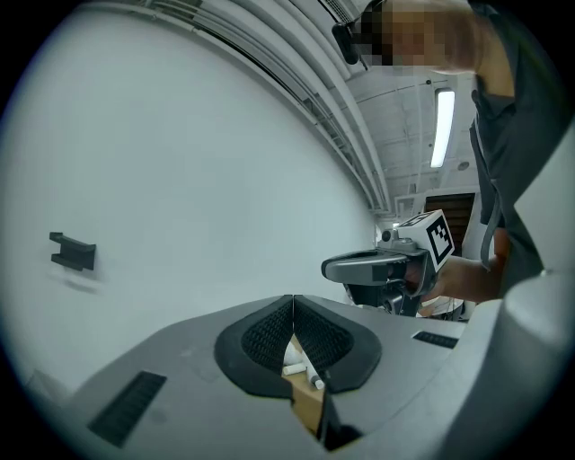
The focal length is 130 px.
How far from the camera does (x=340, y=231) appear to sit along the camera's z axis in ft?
5.169

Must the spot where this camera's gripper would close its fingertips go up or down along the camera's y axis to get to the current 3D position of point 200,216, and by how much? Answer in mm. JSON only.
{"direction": "up", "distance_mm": 115}

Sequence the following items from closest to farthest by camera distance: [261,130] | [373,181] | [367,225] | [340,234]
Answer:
1. [261,130]
2. [340,234]
3. [373,181]
4. [367,225]

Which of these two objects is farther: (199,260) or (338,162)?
(338,162)

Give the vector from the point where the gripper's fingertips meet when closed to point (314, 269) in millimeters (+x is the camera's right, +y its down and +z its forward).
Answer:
(223, 288, 1033)

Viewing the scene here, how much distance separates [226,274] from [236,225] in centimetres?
24.9

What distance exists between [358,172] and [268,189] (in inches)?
67.22

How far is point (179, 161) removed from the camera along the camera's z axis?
1.537 feet

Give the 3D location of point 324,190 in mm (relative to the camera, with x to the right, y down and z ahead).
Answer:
(387, -404, 1353)

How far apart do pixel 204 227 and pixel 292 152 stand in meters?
0.874

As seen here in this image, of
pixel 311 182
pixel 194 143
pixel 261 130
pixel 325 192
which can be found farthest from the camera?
pixel 325 192

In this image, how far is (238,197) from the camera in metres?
0.684

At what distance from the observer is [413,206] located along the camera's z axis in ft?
8.284

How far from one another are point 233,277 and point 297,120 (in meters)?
1.419

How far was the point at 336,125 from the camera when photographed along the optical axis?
1.235m

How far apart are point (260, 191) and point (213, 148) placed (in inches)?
13.90

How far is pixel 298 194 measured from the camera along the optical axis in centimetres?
104.2

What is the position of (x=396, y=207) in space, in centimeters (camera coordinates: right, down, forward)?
(246.7, -51.5, 257.1)

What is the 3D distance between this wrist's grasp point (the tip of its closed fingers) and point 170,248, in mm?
591

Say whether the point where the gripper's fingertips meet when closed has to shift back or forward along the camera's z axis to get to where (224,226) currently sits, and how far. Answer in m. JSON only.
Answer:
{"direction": "forward", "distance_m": 0.515}

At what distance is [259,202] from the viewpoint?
0.777 meters

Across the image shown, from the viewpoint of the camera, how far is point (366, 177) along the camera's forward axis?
1997mm

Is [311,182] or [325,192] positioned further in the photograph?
[325,192]

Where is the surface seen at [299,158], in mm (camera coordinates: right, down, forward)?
(104, -607, 1075)

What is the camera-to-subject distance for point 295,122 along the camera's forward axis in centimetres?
106.6

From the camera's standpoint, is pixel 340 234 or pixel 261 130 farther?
pixel 340 234

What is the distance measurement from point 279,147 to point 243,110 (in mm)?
357
